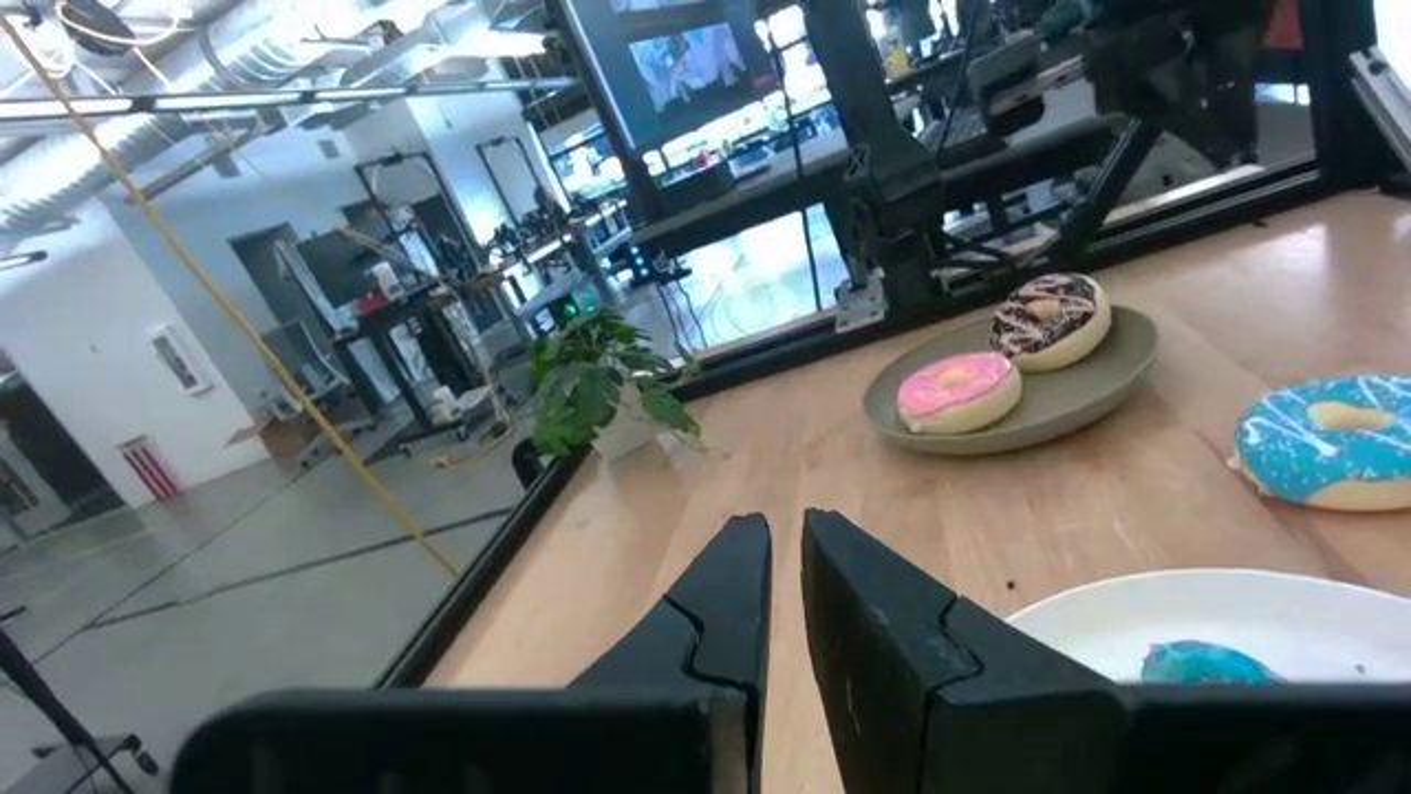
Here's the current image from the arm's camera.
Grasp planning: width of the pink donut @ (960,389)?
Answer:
7.9 cm
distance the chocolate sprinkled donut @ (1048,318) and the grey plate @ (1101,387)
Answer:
6.3 cm
